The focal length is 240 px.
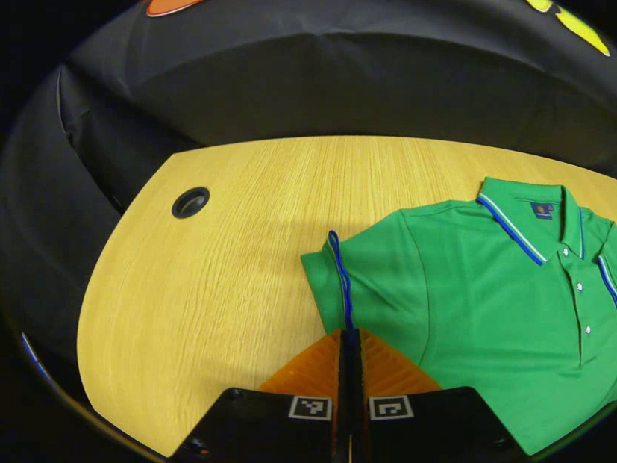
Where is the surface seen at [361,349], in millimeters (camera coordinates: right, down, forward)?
(26, 71, 110)

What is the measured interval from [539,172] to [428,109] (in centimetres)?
19.8

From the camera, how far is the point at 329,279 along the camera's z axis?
0.174m

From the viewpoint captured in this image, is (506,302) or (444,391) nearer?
(444,391)

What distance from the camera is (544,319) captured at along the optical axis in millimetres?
105

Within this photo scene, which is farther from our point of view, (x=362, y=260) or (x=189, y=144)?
(x=189, y=144)

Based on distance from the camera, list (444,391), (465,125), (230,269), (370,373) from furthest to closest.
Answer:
(465,125) > (230,269) > (370,373) > (444,391)

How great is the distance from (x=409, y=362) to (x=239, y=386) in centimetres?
11.7

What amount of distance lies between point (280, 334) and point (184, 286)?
10.2cm

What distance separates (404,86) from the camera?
8.85 inches

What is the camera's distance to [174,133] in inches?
12.92

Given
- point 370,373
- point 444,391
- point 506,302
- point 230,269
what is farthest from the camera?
point 230,269

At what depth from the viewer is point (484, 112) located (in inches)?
8.56

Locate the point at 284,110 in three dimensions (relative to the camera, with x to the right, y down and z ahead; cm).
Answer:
(-4.0, -18.5, 28.8)

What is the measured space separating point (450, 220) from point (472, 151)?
0.539ft

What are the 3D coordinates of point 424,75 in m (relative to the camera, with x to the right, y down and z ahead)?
(0.125, -0.217, 0.202)

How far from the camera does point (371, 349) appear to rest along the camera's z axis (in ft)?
0.360

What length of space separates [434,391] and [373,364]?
4.0 cm

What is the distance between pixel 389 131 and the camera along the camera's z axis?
11.45 inches

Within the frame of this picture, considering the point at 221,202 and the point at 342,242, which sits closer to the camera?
the point at 342,242

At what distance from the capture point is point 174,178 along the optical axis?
12.10 inches

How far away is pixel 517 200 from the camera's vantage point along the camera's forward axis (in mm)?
182

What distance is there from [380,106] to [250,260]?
25.8 centimetres
